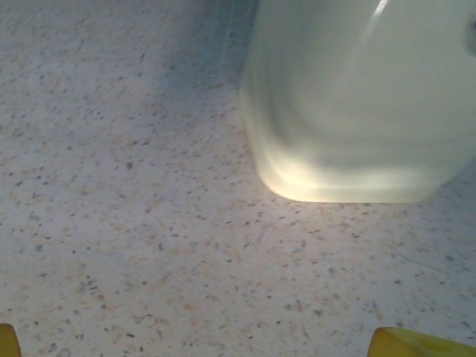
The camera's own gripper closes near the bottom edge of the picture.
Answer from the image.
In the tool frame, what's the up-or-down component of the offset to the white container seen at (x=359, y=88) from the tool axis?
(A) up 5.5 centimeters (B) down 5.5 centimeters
A
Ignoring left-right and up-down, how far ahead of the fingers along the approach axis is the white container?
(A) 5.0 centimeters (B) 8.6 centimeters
B
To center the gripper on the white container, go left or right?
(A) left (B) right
B
